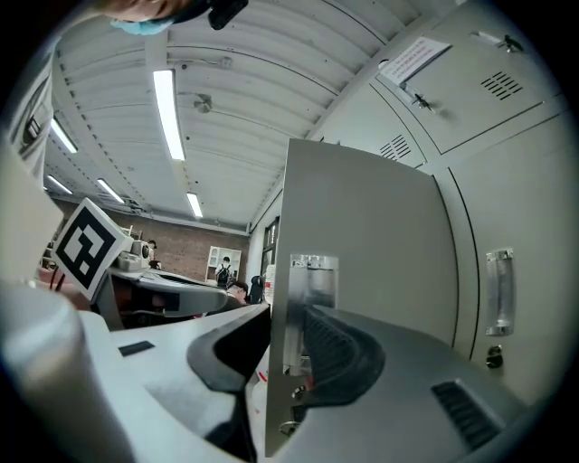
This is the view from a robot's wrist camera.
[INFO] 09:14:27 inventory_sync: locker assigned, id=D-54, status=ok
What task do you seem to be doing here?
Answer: I seem to be opening or closing a cabinet door by its handle.
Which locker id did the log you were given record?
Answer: D-54
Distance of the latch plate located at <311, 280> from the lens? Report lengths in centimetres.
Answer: Approximately 11 cm.
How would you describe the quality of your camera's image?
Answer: It is a wide fisheye view with dark corners, bright ceiling lights and some softness up close.
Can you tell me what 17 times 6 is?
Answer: 102
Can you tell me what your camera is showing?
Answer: My gripper is at the handle of an open grey cabinet door, in a room with a brick wall, strip lights on the ceiling and people in the background.
